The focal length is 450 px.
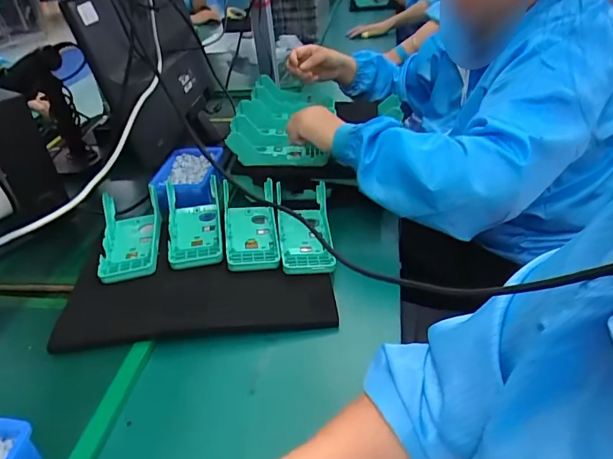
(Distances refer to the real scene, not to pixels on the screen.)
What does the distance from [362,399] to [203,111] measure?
762mm

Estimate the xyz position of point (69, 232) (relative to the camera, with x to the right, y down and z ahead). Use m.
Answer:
(-0.383, 0.004, 0.733)

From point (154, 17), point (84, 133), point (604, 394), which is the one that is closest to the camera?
point (604, 394)

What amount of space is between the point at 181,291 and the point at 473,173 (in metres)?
0.403

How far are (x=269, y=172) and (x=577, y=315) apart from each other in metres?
0.569

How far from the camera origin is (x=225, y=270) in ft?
2.023

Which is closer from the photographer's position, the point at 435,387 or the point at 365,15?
the point at 435,387

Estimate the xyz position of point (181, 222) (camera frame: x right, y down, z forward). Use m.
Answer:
(-0.192, -0.011, 0.700)

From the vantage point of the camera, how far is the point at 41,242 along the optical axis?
2.374ft

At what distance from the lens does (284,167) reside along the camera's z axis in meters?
0.751

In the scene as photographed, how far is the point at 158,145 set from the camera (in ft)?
2.659

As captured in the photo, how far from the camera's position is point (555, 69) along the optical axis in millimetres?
599

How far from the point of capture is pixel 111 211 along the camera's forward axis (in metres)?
0.700

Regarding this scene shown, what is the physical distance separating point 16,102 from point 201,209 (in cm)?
30.3

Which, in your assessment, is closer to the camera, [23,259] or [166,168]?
[23,259]

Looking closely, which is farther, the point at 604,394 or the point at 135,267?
the point at 135,267

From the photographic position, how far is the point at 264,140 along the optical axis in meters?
0.814

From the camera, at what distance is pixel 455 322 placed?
1.333 feet

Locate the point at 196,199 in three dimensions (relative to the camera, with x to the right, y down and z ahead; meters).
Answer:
(-0.179, -0.050, 0.736)

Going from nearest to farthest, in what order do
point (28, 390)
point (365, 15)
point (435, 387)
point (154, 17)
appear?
point (435, 387) < point (28, 390) < point (154, 17) < point (365, 15)

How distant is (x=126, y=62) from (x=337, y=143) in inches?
15.24

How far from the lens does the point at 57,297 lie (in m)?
0.620

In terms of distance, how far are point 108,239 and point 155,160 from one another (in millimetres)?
231
